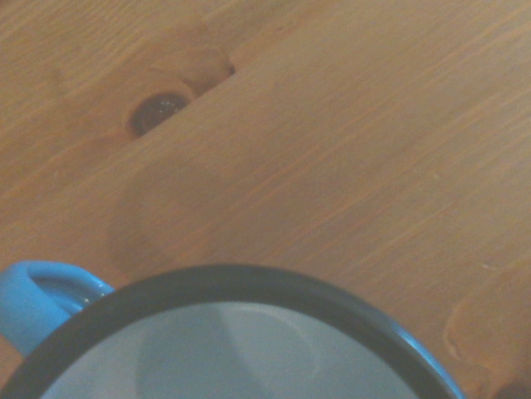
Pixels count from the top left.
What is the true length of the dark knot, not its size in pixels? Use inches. about 0.6 in
